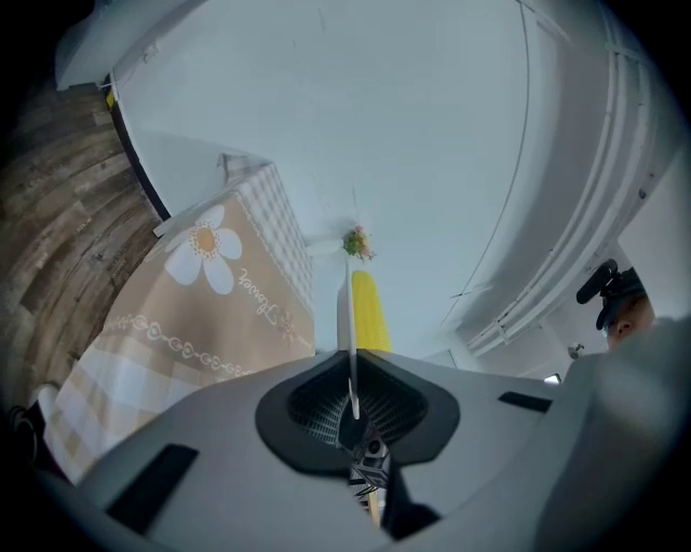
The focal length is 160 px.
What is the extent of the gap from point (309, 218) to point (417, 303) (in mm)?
1299

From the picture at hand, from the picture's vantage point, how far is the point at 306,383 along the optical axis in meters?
0.068

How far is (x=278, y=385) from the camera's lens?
64 millimetres

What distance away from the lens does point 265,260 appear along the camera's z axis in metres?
0.406

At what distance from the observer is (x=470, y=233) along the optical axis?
986 millimetres

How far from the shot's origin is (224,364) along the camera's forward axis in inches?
7.51

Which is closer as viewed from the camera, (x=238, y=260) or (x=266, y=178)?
(x=238, y=260)

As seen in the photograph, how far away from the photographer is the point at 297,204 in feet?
2.416

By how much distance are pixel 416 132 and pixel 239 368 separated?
3.195ft

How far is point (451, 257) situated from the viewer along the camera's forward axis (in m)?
1.132

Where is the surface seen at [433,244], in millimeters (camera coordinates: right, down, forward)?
(586, -188, 1017)

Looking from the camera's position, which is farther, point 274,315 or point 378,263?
point 378,263

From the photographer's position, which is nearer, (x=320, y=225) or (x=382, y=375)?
(x=382, y=375)

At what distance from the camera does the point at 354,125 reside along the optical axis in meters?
0.527

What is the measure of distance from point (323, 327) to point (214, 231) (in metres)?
1.512

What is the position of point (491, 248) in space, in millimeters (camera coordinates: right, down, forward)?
(1250, -202, 1124)

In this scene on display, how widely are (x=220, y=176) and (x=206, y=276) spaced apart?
2.231 ft
